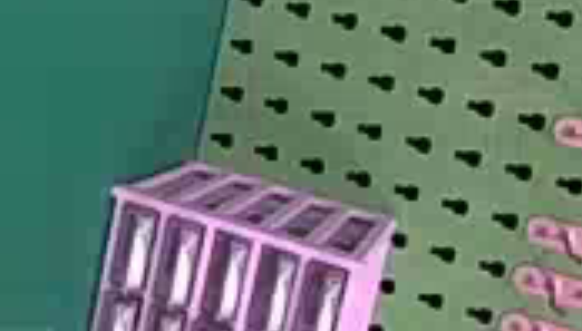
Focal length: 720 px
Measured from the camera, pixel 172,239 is 62.4cm away.
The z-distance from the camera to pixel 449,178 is 69.6cm.
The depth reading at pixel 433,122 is 69.1cm.
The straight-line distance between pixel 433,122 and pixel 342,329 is 22.0cm.
